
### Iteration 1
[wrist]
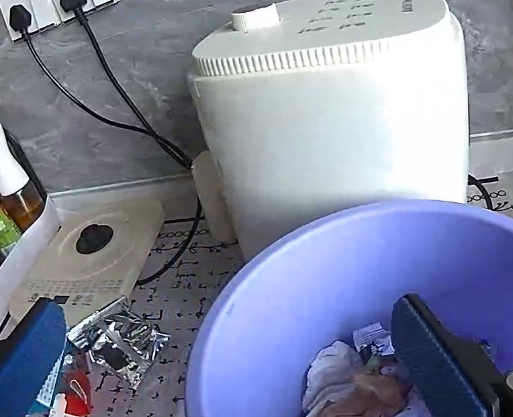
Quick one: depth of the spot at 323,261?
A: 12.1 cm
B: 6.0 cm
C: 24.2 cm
C
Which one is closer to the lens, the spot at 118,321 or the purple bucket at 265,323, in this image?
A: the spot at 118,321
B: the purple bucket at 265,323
B
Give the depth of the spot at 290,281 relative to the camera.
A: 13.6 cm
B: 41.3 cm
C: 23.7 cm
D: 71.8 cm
C

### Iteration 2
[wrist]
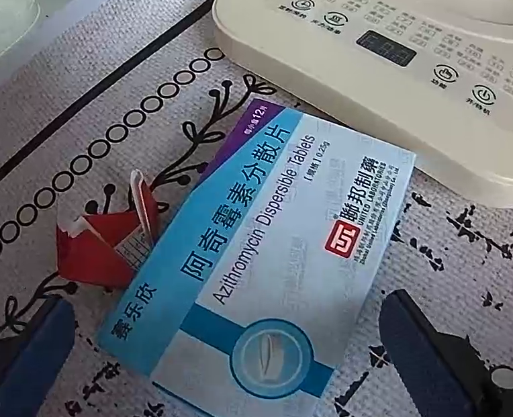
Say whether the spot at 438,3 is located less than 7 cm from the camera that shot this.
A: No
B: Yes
A
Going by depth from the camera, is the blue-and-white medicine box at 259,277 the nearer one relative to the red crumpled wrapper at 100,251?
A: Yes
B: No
A
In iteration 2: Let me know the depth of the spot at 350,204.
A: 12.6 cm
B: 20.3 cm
A
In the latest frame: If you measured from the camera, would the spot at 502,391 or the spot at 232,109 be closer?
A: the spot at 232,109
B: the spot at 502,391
B
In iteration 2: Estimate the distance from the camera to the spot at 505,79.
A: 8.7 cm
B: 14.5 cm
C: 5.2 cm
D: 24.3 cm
B
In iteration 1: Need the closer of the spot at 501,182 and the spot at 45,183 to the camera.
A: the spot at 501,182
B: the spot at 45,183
A
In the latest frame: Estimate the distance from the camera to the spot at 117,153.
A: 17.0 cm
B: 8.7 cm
A
